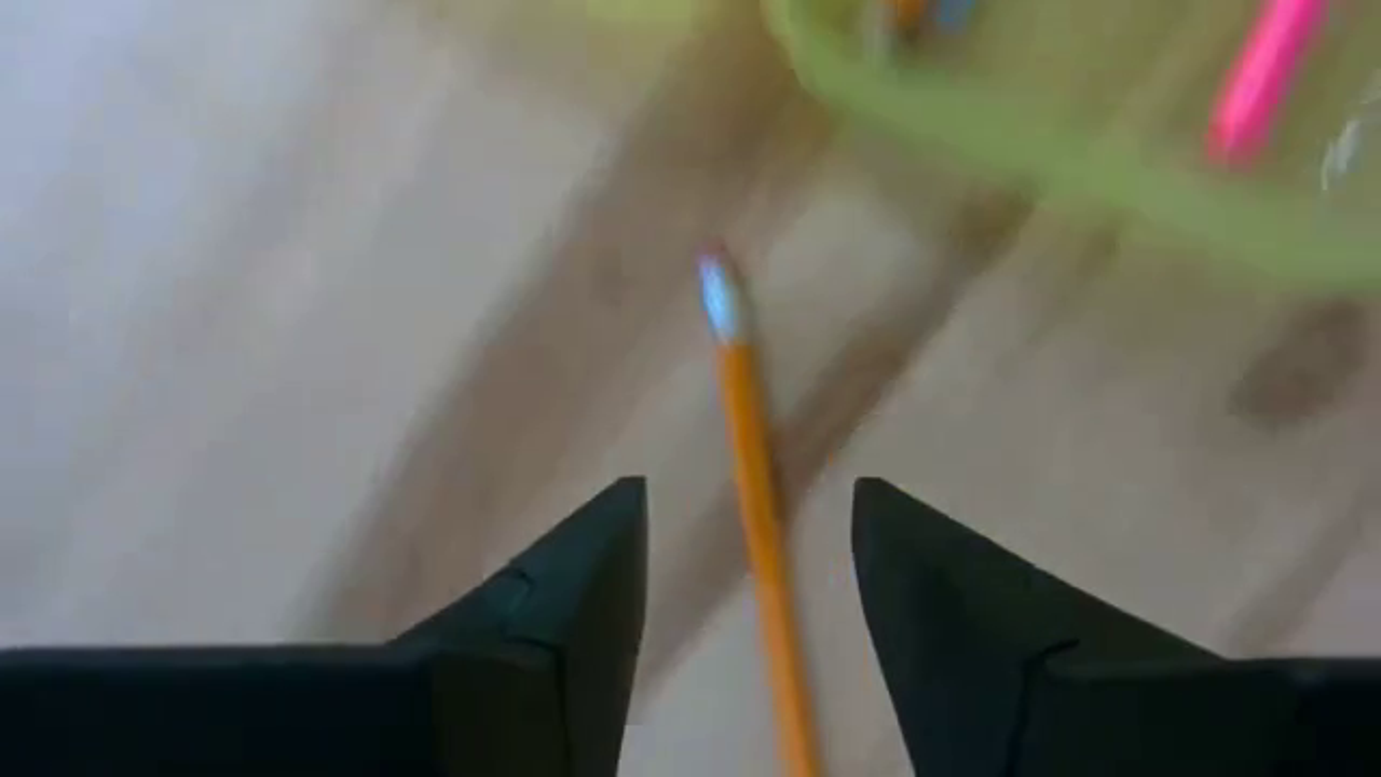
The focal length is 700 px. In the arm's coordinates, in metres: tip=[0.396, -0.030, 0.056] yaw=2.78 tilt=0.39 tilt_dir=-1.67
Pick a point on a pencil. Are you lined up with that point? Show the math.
Pencil: pixel (741, 389)
Going straight down, the gripper lands at: (764, 484)
Gap right in the image ≈ -0.005 m
Gap up in the image ≈ 0.022 m
Image right, in the arm's axes = (cos(yaw), sin(yaw)) = (cos(2.78), sin(2.78)) = (-0.935, 0.354)
Image up, in the arm's axes = (-sin(yaw), cos(yaw)) = (-0.354, -0.935)
Move = gap right × image right + gap up × image up = -0.005 × (-0.935, 0.354) + 0.022 × (-0.354, -0.935) = (-0.003, -0.022) m
Goal = tip + move = (0.396, -0.030) + (-0.003, -0.022) = (0.393, -0.052) m
Length of the move = √((-0.003)² + (-0.022)²) = 0.022 m
Lined up (within 0.02 m)? 0.022 ≥ 0.02, so no
